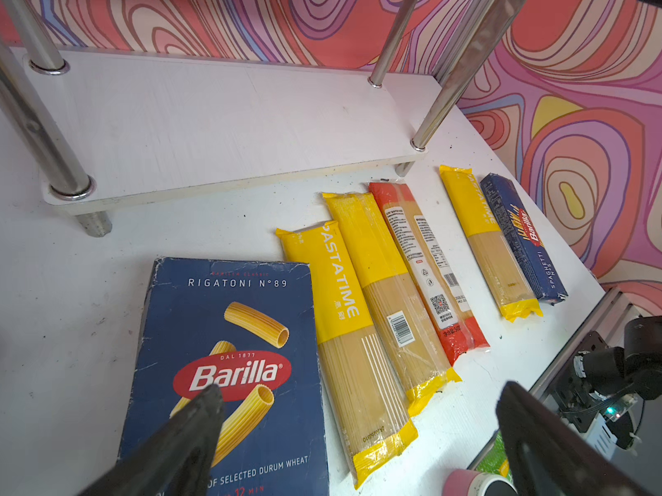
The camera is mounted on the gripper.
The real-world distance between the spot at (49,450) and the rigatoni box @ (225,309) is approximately 15.8 cm.
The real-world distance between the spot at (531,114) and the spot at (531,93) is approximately 4.8 cm.
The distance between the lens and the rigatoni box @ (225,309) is 26.3 cm.
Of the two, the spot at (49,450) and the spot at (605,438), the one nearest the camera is the spot at (49,450).
